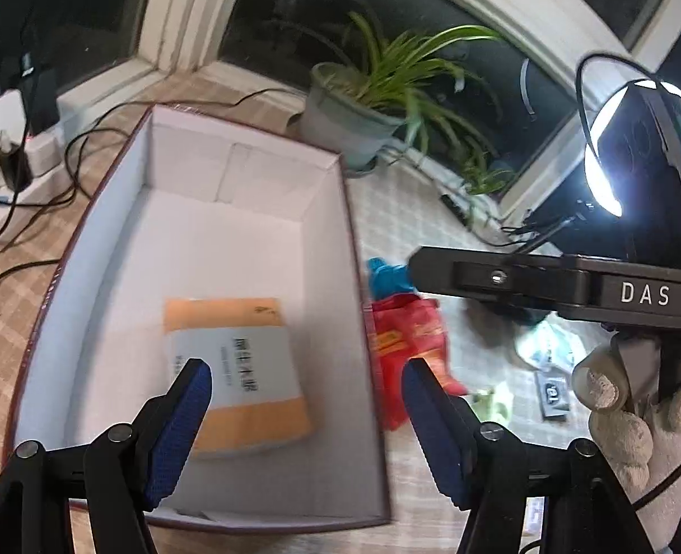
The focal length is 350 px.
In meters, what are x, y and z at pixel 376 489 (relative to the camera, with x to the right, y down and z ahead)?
(0.021, 0.111, 0.155)

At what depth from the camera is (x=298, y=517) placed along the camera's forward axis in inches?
7.50

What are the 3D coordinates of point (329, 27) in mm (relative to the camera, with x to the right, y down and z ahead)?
(-8, -413, 464)

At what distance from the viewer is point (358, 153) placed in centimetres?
46.1

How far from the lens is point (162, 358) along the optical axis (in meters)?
0.232

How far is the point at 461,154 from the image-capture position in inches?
19.57

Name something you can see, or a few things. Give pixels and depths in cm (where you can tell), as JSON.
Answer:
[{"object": "open dark-red box", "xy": [214, 176], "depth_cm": 32.0}, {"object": "potted plant", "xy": [360, 120], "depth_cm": 40.8}, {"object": "ring light", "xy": [596, 172]}, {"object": "red bag", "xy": [404, 343], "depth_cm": 29.8}]

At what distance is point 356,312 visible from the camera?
22.2 cm

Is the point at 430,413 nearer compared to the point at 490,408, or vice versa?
the point at 430,413

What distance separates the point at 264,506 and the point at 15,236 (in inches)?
12.41

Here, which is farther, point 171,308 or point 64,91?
point 64,91

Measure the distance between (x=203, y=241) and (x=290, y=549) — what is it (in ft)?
0.918

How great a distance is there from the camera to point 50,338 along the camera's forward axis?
12.9cm

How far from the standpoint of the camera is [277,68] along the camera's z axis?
53.2 cm

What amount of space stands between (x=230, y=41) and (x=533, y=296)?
63.7 centimetres

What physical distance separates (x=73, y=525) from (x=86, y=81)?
20.50 inches

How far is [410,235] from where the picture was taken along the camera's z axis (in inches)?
18.99

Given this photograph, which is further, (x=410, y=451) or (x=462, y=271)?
(x=410, y=451)
